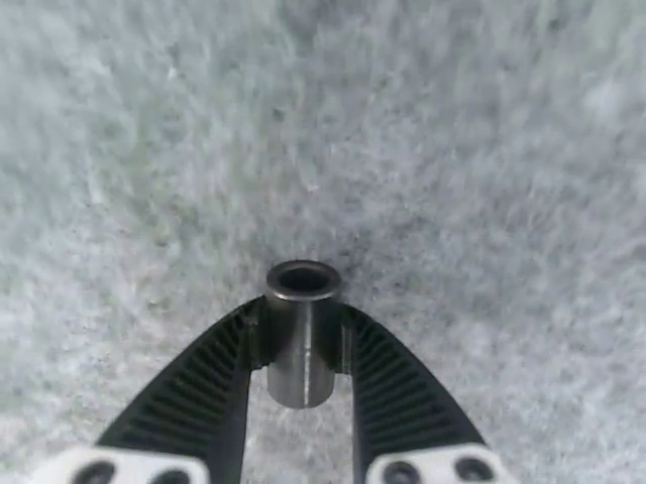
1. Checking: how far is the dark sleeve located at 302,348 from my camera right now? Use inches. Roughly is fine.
4
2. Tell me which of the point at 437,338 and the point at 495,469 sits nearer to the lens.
point at 495,469
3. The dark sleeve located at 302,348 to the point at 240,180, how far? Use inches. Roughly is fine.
2
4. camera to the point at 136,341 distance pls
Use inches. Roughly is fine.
5
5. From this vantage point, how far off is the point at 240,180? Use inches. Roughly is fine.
5
